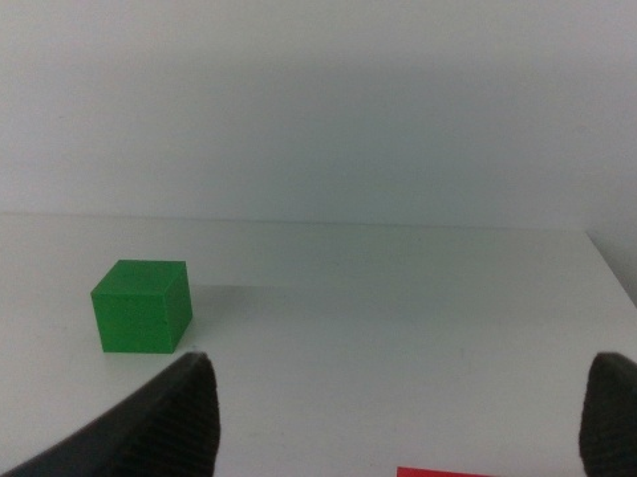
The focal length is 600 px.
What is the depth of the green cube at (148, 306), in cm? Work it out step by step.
True size ≈ 6.9 cm
Endpoints: (93, 305), (190, 307)
Apparent size = √((190 − 93)² + (307 − 305)²) = 97 px
Depth = focal length × true size ÷ apparent size = 600 × 6.9 ÷ 97 = 42.7 cm
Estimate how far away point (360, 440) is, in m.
0.36
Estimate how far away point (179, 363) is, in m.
0.11
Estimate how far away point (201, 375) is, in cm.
10.6
